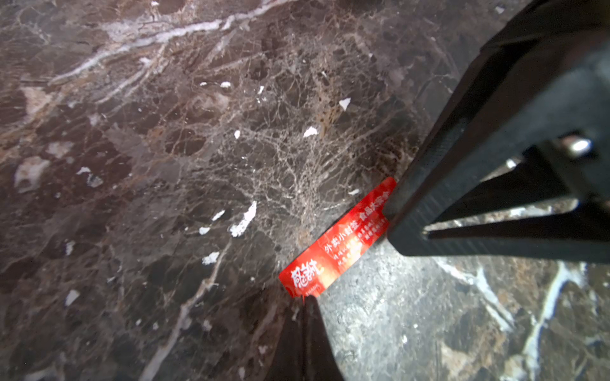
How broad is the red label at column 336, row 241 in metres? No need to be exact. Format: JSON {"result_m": 0.02}
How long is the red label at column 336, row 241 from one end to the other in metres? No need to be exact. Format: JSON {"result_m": 0.06}
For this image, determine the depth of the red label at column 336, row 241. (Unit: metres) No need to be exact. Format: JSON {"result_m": 0.11}
